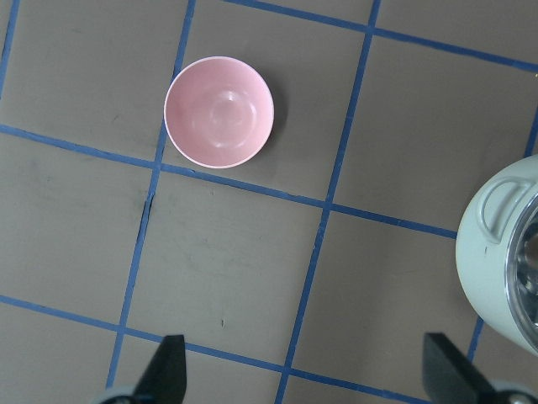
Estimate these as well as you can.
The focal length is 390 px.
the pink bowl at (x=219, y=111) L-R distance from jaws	left 8.2 cm
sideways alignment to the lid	right 25.0 cm
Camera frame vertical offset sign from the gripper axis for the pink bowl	up
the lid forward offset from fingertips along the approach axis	23.4 cm
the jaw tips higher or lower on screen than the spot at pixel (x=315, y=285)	lower
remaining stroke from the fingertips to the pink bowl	37.7 cm
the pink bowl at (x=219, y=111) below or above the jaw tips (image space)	above
